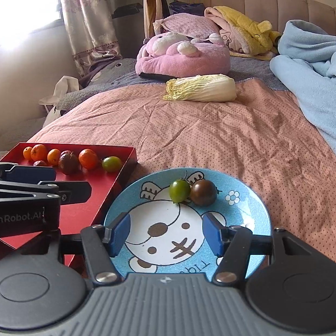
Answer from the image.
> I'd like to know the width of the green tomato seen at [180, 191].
roughly 34 millimetres
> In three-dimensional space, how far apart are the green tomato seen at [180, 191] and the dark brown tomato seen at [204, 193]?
roughly 34 millimetres
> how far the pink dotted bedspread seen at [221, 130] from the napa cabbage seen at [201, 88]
roughly 170 millimetres
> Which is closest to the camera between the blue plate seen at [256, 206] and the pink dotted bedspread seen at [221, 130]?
the blue plate
